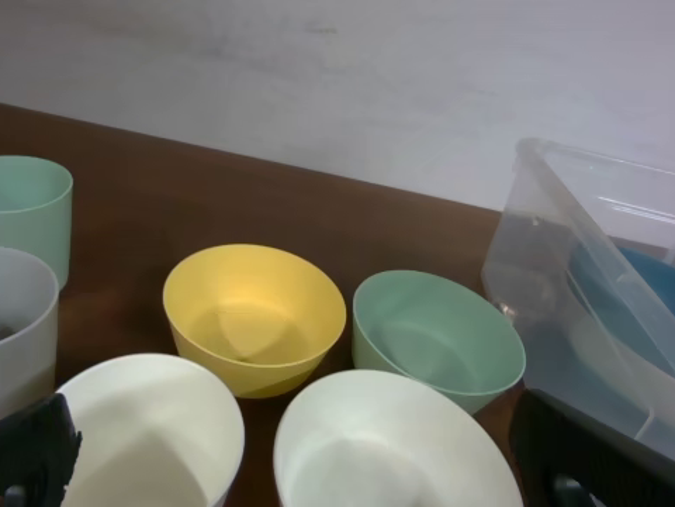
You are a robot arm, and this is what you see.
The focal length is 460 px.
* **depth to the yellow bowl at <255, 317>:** 13.6 inches
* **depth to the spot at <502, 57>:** 21.2 inches
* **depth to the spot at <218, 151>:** 23.4 inches
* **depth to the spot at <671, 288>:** 17.6 inches
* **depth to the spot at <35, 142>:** 19.7 inches
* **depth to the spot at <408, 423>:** 10.6 inches
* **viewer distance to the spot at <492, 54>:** 21.2 inches
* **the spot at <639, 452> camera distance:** 2.8 inches
